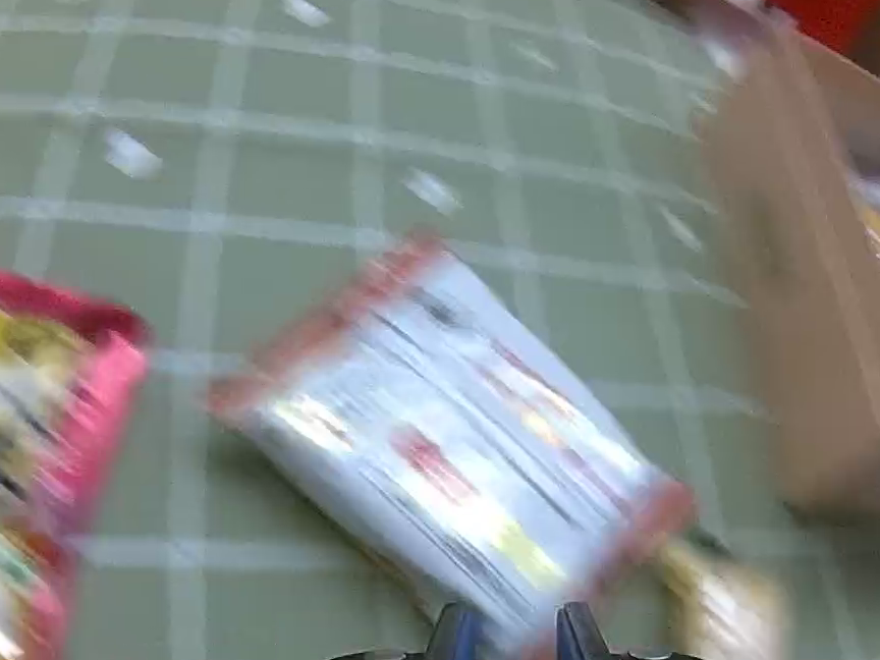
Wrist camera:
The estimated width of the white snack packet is 10.0 cm.
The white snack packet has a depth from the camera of 18.9 cm.
